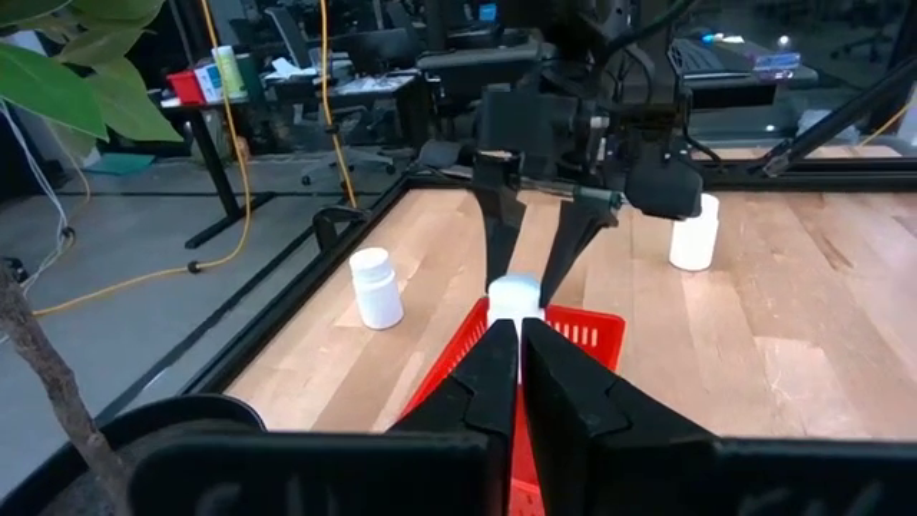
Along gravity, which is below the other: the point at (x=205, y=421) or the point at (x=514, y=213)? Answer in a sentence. The one that's lower is the point at (x=205, y=421).
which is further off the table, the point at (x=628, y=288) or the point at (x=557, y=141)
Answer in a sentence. Of the point at (x=628, y=288) and the point at (x=557, y=141), the point at (x=557, y=141) is higher.
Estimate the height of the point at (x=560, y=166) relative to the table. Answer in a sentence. The point at (x=560, y=166) is 173 mm above the table.
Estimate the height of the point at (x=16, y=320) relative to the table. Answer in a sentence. The point at (x=16, y=320) is 201 mm above the table.
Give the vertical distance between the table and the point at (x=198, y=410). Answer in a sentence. The point at (x=198, y=410) is 91 mm above the table.
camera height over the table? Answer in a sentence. The camera is 284 mm above the table.
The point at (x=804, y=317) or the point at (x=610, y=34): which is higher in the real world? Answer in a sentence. Of the point at (x=804, y=317) and the point at (x=610, y=34), the point at (x=610, y=34) is higher.
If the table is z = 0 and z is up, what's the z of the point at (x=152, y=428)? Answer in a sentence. The point at (x=152, y=428) is 88 mm above the table.
